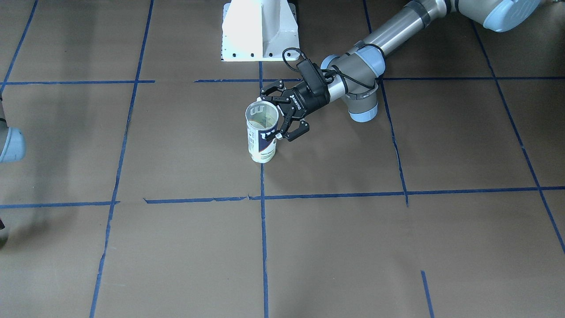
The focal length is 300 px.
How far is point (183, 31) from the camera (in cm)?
106.9
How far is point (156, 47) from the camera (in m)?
1.03
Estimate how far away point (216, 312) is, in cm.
71.9
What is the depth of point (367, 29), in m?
1.11
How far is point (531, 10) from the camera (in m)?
0.70
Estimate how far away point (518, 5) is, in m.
0.67
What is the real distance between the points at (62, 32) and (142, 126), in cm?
49.3
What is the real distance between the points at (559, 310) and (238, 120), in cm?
97.3
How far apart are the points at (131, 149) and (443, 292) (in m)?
0.92
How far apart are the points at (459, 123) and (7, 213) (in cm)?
130.6
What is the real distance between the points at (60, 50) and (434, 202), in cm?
126.8
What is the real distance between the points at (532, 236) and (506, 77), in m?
0.55
